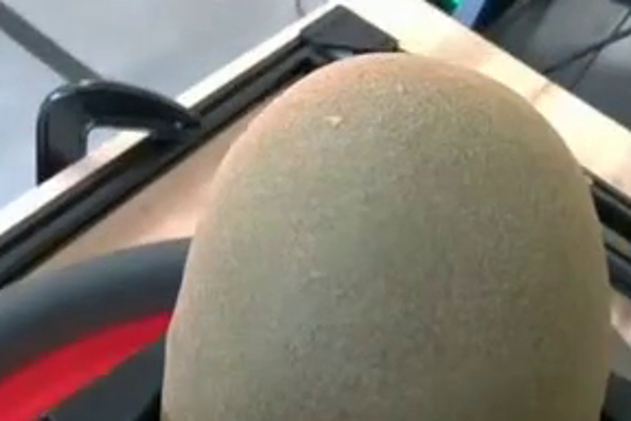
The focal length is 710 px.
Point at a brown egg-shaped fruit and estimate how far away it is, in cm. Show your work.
Position in the image: (382, 292)
Endpoints: (167, 346), (607, 346)
Apparent span = 607 - 167 = 440 px
Real span ≈ 4.7 cm
Distance from the camera = focal length × real span / apparent span = 710 × 4.7 / 440 = 7.6 cm
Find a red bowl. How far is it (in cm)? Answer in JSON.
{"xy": [1, 408], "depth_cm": 14.5}
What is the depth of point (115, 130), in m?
0.463
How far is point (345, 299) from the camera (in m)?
0.069
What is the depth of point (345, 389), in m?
0.069
